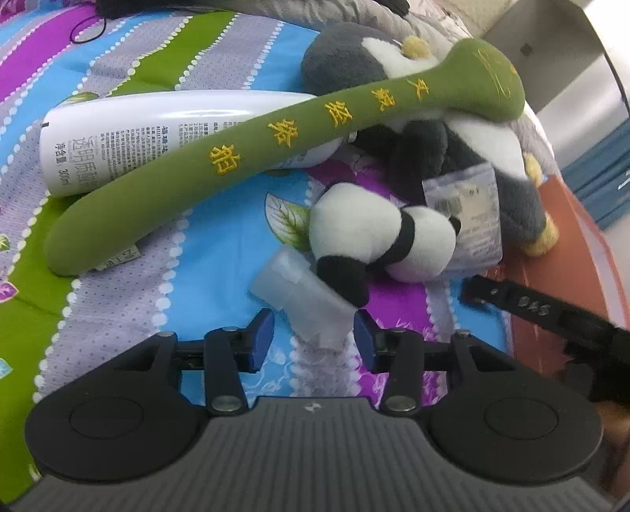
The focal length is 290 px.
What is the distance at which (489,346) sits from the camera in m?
0.083

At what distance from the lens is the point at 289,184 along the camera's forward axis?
8.64 inches

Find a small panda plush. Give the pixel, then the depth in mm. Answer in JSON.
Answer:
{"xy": [382, 244], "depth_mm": 174}

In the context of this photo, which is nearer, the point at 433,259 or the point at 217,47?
the point at 433,259

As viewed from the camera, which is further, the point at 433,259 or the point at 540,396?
the point at 433,259

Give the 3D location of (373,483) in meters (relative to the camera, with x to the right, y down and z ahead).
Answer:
(0.010, 0.040, 0.038)

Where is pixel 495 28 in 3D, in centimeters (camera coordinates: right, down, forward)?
(115.4, -140.8, 122.1)

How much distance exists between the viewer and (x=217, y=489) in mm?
35

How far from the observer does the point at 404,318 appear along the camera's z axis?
0.692 feet

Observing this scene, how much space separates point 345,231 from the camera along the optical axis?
17.1 cm

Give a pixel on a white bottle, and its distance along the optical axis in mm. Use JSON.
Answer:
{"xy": [138, 130], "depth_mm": 135}

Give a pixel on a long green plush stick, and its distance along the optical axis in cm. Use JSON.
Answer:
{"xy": [275, 138], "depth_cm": 15.5}

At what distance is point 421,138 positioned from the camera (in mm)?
225

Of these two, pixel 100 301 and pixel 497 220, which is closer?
pixel 100 301

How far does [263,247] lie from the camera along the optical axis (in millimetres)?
189

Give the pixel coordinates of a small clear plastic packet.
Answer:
(305, 303)

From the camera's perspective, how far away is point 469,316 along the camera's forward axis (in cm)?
25.2

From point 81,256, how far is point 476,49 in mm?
358

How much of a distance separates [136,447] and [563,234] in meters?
0.376

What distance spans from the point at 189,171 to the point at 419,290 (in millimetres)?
194

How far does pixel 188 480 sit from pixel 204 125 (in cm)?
16.7
